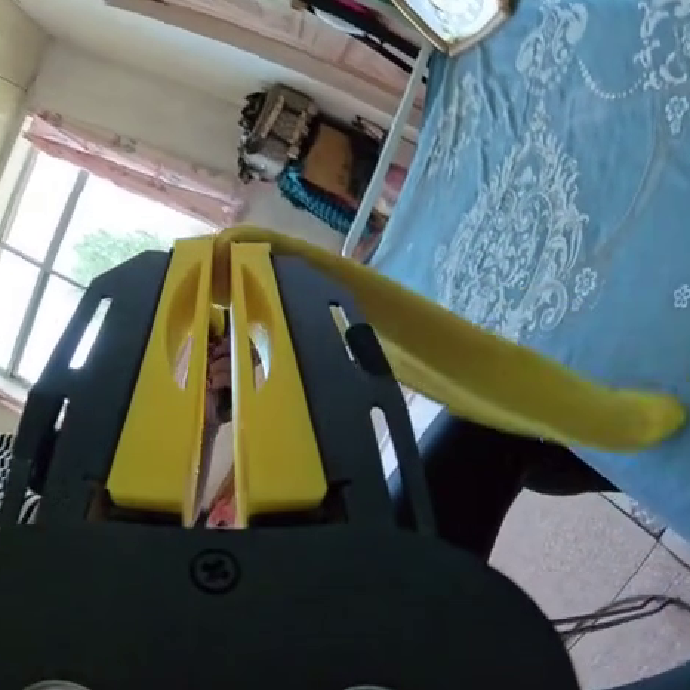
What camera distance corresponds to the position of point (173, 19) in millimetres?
2601

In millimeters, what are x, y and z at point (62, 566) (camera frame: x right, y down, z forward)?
(-34, 32, 44)

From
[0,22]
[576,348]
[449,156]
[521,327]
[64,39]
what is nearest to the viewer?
[576,348]

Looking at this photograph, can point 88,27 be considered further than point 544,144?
Yes

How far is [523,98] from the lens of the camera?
3.666 ft

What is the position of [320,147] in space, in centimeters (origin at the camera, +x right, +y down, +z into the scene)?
(-16.5, -183.7, 366.2)

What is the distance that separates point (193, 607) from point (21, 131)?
605.0cm

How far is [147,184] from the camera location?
13.687ft

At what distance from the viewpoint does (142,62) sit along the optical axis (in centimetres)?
364.9

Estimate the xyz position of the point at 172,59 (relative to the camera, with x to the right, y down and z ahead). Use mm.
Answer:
(-1671, -2963, 3406)

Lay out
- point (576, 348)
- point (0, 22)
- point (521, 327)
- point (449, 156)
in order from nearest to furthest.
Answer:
point (576, 348)
point (521, 327)
point (449, 156)
point (0, 22)

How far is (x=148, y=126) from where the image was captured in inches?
158.89

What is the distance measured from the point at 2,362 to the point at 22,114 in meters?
3.59

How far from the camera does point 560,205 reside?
88.3 centimetres

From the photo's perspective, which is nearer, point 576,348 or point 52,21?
point 576,348

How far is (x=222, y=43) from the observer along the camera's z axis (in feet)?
9.14

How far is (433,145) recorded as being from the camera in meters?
1.70

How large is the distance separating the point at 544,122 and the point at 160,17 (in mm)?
3382

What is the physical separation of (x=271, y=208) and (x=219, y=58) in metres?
1.81

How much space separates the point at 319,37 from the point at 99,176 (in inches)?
126.90

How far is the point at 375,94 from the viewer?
10.113 ft

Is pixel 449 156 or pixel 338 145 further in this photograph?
pixel 338 145

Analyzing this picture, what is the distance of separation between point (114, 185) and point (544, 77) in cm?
488.4
